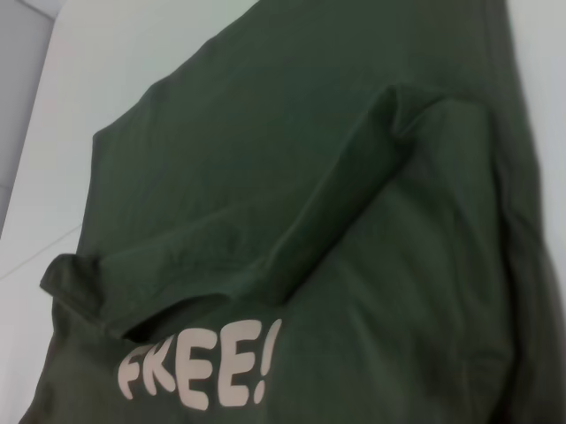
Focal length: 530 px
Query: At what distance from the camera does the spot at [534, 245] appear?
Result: 9.4 inches
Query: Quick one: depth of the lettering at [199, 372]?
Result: 14.3 inches
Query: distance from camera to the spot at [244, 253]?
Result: 14.9 inches
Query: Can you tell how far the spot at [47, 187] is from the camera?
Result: 32.2 inches
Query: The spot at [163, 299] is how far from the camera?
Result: 17.2 inches
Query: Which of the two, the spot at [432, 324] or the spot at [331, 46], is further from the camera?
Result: The spot at [331, 46]
